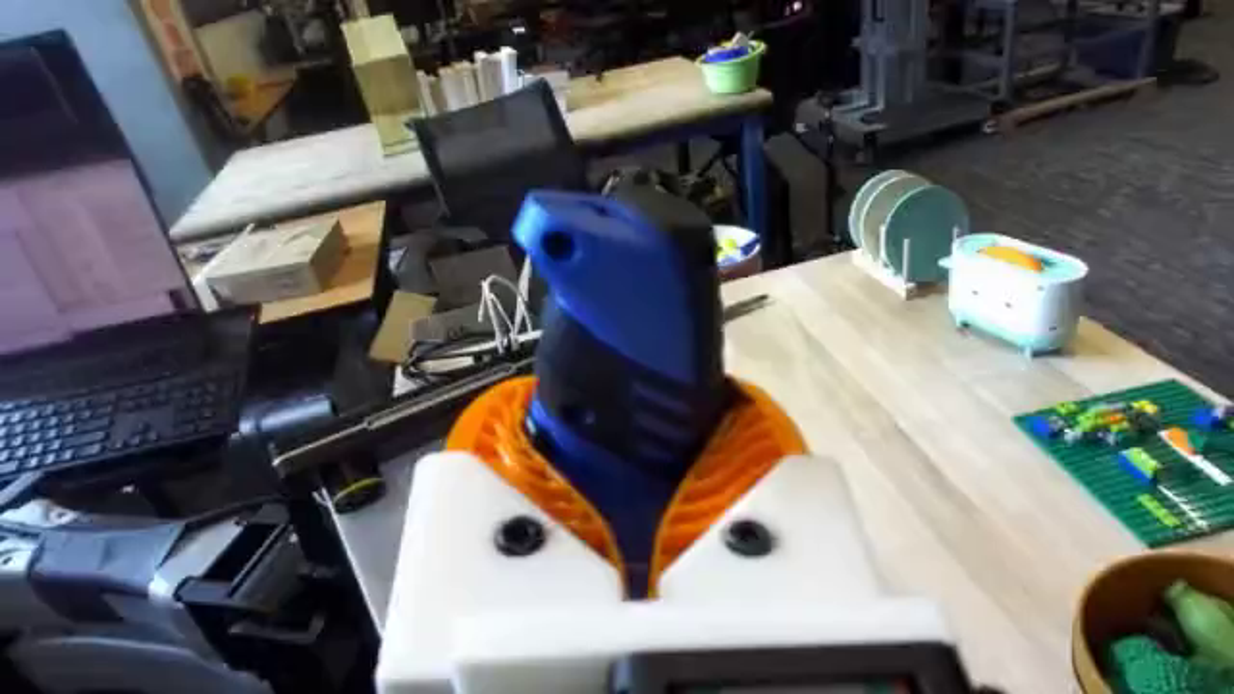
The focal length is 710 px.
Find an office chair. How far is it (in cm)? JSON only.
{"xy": [490, 143], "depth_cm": 198.8}
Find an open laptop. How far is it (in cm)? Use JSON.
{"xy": [116, 367], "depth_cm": 96.0}
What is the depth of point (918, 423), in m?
0.679
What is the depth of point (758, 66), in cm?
225.6
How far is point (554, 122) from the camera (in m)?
2.056
